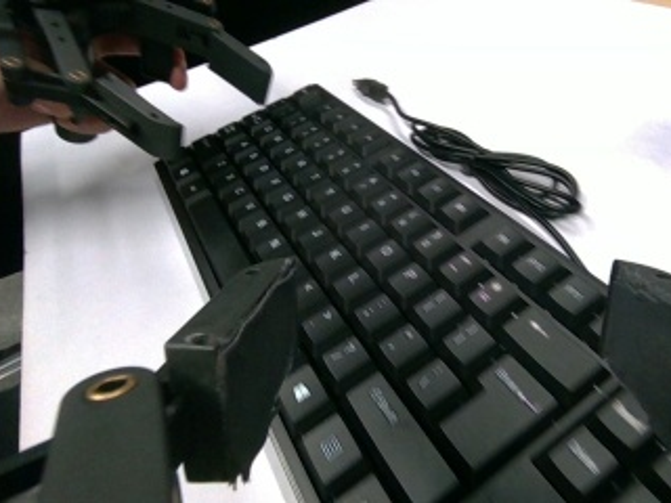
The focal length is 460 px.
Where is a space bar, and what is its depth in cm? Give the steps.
Location: (221, 246)
Opposite edges: (202, 245), (232, 230)
Size in the image = √((232 - 202)² + (245 - 230)²) = 34 px
True size ≈ 1.7 cm
Distance = focal length · true size / size in the image = 460 · 1.7 / 34 = 23.0 cm
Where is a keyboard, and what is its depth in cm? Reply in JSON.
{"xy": [456, 401], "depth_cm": 14.9}
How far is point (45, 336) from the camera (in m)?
0.228
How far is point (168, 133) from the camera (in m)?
0.207
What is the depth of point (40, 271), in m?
0.267
